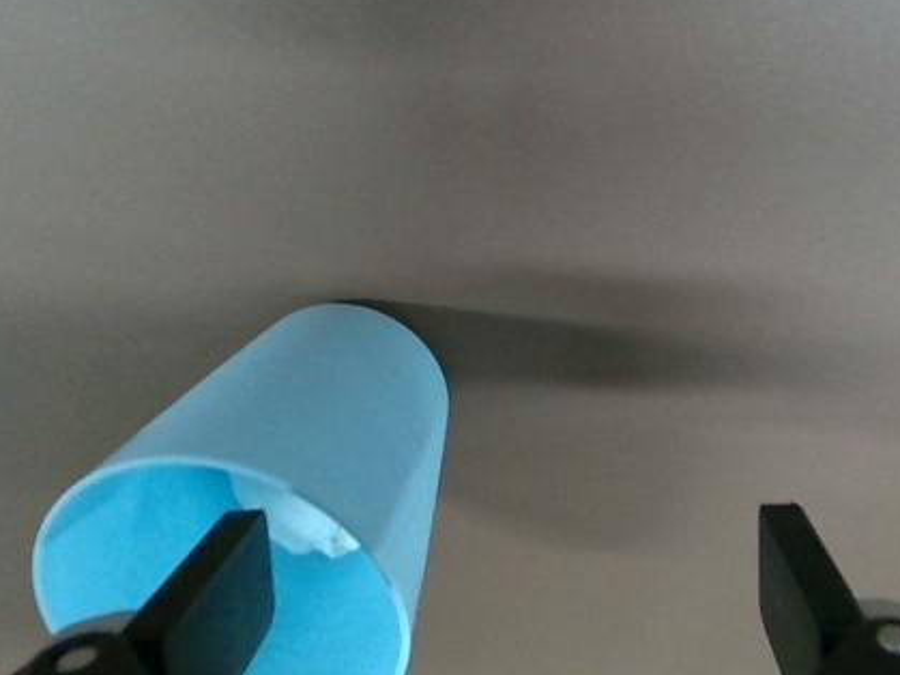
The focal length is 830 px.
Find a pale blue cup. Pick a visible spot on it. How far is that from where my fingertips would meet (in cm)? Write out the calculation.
Where the fingertips would meet: at (517, 516), depth ≈ 16.4 cm
Pale blue cup: at (316, 426), depth ≈ 17.2 cm
Ahead = object depth − fingertip depth = 17.2 − 16.4 = 0.8 cm
Right of the fingertips ≈ -4.2 cm
Down from the fingertips ≈ -1.6 cm
Straight-line distance = √(ahead² + right² + down²) = √(0.8² + (-4.2)² + (-1.6)²) = 4.6 cm
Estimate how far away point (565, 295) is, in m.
0.223
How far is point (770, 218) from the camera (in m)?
0.210
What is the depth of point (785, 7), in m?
0.191
